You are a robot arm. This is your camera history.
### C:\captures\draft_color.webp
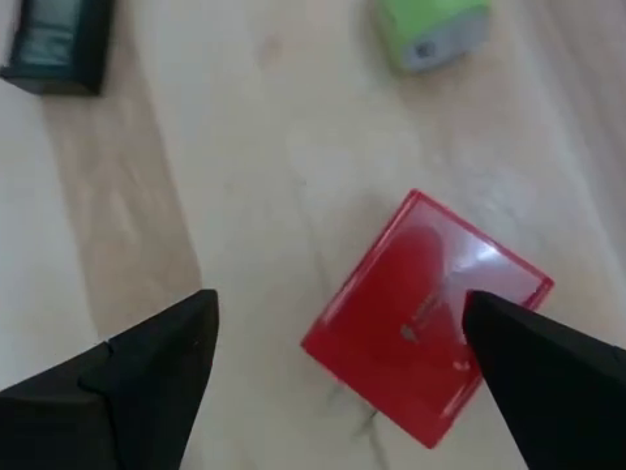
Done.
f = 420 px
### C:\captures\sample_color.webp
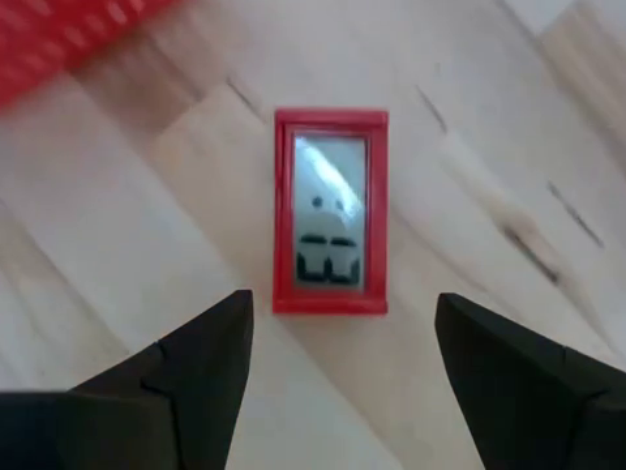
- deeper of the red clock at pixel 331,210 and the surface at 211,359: the red clock at pixel 331,210
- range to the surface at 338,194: 5 inches
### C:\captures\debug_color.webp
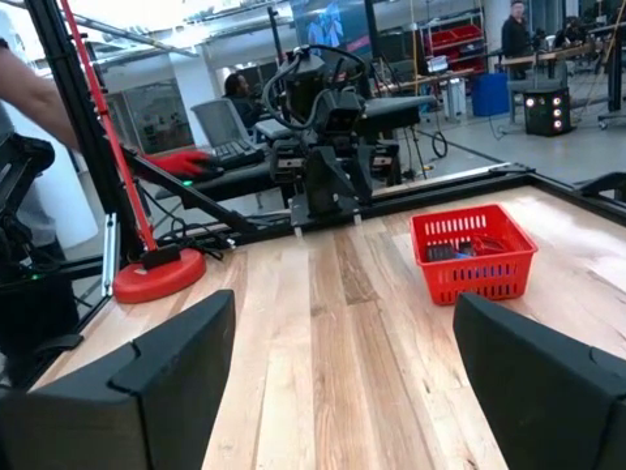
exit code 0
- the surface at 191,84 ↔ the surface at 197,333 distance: 195 inches
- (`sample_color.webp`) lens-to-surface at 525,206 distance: 6 inches
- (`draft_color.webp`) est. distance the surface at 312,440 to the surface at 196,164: 4 inches
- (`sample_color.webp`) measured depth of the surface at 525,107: 6 inches
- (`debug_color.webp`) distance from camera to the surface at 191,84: 180 inches
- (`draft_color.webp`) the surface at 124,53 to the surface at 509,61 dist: 5 inches
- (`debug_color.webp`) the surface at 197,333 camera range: 3 inches
